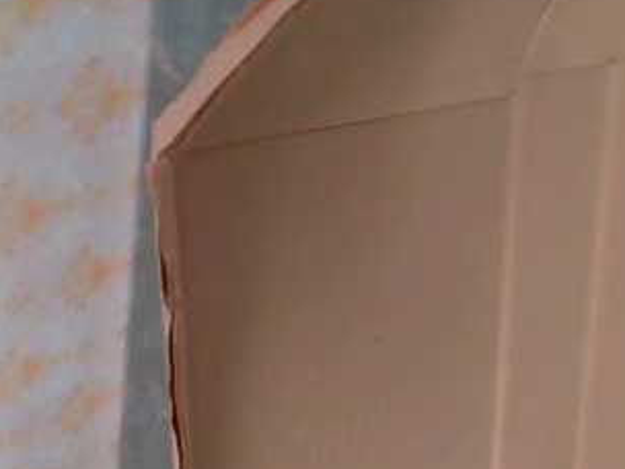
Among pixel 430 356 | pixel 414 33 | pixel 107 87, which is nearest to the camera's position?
pixel 414 33

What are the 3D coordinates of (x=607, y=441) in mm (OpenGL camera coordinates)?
(82, -58, -232)

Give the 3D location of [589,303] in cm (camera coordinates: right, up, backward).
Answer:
(6.8, -1.8, -21.1)

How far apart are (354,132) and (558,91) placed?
66 mm

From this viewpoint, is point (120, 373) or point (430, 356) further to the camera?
point (120, 373)

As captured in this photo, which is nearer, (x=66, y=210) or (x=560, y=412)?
(x=560, y=412)

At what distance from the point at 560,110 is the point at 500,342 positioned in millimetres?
52

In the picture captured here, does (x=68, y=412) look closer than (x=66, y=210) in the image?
No

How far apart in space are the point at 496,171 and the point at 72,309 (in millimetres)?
492

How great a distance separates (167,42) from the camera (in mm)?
517

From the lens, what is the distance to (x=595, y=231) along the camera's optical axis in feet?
0.673

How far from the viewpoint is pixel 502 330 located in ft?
0.610

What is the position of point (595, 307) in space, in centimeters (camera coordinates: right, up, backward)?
(7.1, -1.9, -21.3)

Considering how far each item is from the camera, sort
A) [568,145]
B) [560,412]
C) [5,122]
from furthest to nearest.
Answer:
[5,122] > [560,412] > [568,145]

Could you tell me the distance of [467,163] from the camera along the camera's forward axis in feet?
0.534

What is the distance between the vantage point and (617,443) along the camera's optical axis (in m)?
0.235

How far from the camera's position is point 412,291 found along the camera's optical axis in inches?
6.20

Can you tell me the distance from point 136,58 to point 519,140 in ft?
1.336

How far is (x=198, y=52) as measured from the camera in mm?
500

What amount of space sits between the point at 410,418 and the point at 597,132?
8.1 centimetres

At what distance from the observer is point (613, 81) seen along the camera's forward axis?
197mm

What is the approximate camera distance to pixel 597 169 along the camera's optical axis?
20.0 cm

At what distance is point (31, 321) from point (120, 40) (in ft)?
0.707
